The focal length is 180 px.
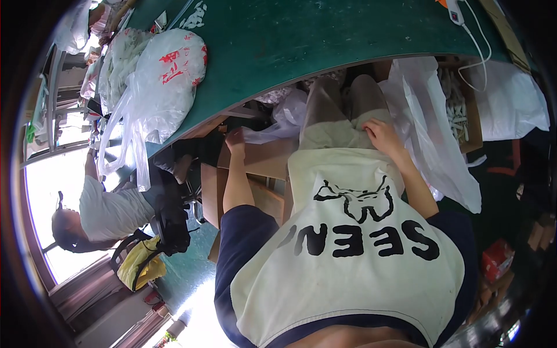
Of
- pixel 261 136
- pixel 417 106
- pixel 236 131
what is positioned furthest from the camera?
pixel 261 136

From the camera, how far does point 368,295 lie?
12.3 cm

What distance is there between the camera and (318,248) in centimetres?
19.1

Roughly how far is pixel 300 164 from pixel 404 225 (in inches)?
13.77

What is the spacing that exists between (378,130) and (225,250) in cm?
40.9

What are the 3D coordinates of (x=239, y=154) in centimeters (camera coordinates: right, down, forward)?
(-15.0, -6.6, 51.9)

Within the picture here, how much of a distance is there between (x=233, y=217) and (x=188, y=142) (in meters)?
1.264

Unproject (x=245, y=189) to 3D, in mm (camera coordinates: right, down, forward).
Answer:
(-105, 31, 414)

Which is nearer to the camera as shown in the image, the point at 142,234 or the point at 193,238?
the point at 142,234

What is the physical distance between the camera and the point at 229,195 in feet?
1.294

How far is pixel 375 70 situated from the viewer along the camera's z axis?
0.831 m

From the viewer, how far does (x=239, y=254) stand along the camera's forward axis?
0.230 m

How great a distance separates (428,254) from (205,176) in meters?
1.086

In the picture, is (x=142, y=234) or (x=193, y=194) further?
(x=193, y=194)

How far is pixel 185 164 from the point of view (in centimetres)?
123.5

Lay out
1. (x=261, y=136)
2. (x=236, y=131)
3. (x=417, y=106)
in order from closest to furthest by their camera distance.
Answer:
(x=417, y=106) → (x=236, y=131) → (x=261, y=136)

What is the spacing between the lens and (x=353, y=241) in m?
0.184

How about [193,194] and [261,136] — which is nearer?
[261,136]

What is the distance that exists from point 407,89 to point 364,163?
230 millimetres

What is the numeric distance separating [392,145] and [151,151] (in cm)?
63.2

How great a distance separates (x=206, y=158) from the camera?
1.417m

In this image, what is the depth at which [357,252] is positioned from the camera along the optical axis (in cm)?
16.8

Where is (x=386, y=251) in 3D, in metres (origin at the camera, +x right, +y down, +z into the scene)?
(0.101, 0.079, 0.155)
